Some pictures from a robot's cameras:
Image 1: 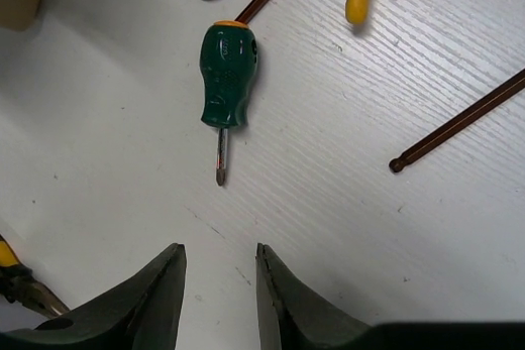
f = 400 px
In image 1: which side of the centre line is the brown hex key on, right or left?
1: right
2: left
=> 1
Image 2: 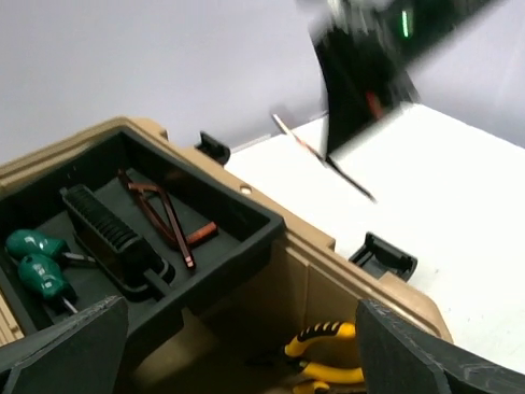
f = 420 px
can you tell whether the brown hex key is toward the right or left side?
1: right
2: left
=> 2
